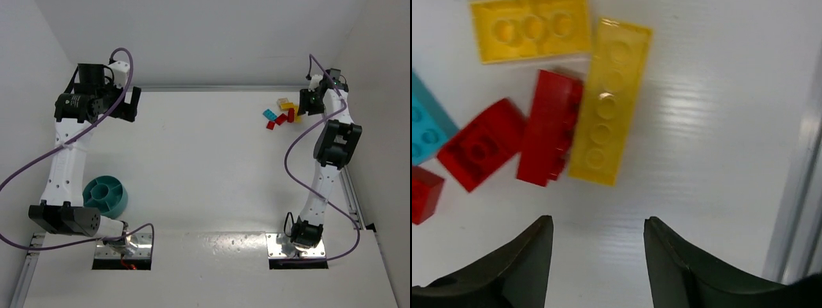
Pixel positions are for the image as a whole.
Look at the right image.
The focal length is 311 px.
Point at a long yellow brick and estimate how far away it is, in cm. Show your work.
Location: (609, 99)
Opposite edges: (592, 182), (626, 23)
Span in pixels = sqrt((626 - 592)^2 + (182 - 23)^2) = 163 px
Real span ≈ 9.5 cm
Depth = focal length * real span / span in pixels = 311 * 9.5 / 163 = 18.1 cm
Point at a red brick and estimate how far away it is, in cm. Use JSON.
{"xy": [549, 127], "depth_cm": 17.2}
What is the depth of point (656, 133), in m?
0.198
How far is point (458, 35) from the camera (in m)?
0.188
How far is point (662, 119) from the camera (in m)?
0.195
